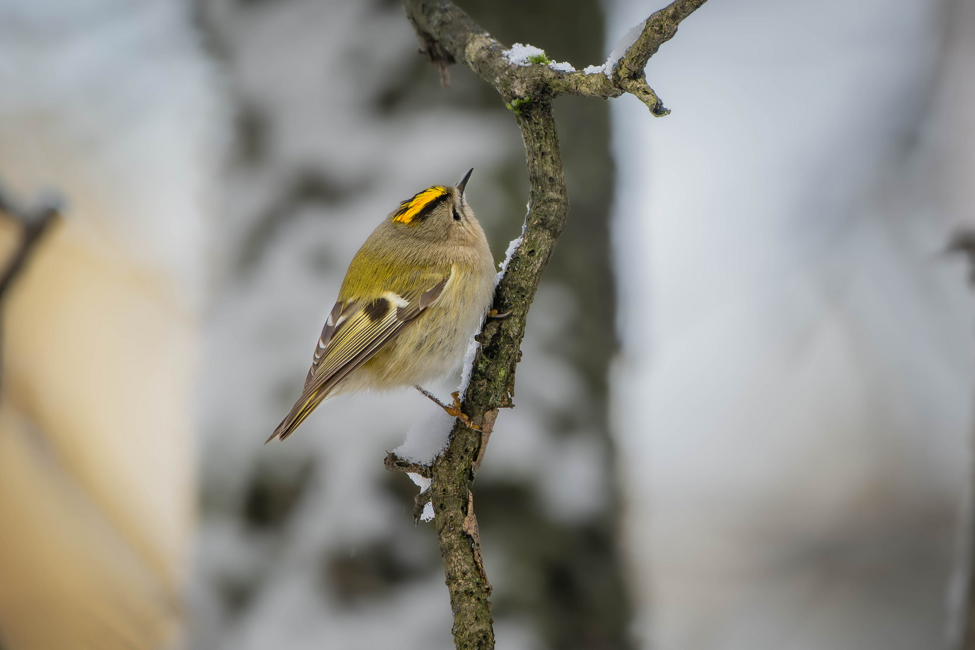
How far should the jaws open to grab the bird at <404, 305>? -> about 35 mm
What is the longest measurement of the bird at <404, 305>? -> about 84 mm
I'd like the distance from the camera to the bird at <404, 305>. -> about 175 mm
